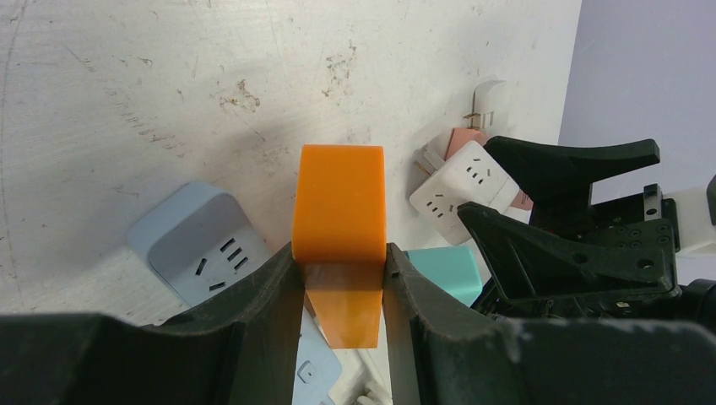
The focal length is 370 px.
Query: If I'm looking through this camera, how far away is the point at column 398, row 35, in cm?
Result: 25.1 cm
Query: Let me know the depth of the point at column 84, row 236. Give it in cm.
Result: 14.3 cm
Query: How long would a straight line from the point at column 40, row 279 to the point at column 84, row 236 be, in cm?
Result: 2.1 cm
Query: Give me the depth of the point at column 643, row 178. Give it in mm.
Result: 640 mm
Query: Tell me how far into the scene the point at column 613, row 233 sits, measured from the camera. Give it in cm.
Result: 25.4 cm
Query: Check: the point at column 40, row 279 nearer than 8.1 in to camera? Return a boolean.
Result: True
